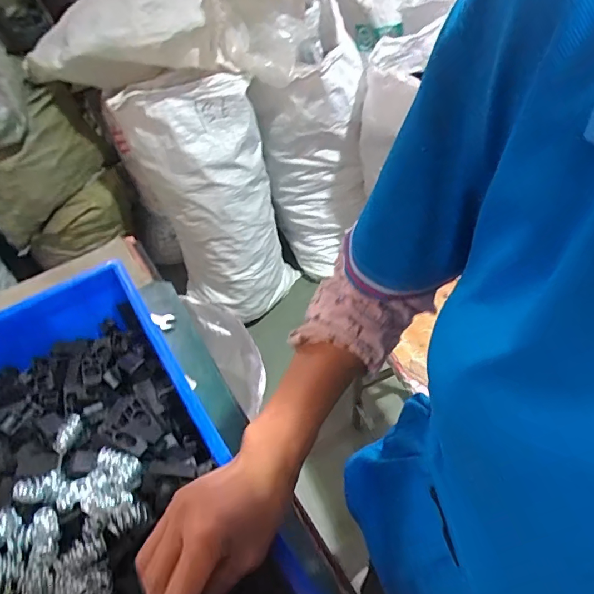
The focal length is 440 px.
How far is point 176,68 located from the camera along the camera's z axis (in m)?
1.072

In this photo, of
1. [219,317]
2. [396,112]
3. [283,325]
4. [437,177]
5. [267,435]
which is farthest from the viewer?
[283,325]

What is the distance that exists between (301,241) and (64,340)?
1115 millimetres

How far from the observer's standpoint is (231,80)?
1016mm

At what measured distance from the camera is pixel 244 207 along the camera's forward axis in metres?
1.270

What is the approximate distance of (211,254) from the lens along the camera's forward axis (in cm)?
128.6

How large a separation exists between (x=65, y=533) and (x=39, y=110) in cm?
105.8

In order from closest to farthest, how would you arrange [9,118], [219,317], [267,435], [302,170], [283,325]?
1. [267,435]
2. [219,317]
3. [9,118]
4. [302,170]
5. [283,325]

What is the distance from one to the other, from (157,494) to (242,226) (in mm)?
995

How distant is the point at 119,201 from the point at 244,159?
0.374 meters

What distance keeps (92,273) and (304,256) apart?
114.6cm

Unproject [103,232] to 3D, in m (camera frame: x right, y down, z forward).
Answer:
(-0.586, -0.196, 1.334)

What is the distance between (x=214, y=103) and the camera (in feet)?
3.395

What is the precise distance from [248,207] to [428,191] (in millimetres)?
1078

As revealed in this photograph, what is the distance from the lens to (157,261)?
159.7 cm

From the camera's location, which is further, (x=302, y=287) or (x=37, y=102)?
(x=302, y=287)

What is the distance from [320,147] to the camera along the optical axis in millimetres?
1376

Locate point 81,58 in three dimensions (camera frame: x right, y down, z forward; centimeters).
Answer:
(-45.6, -50.6, 93.4)

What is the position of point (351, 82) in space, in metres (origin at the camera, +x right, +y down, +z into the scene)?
(0.154, -0.606, 1.243)

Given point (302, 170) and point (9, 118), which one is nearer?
point (9, 118)

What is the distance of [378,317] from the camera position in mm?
350

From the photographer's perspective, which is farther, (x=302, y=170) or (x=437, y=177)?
(x=302, y=170)

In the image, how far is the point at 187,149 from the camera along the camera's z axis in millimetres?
1056
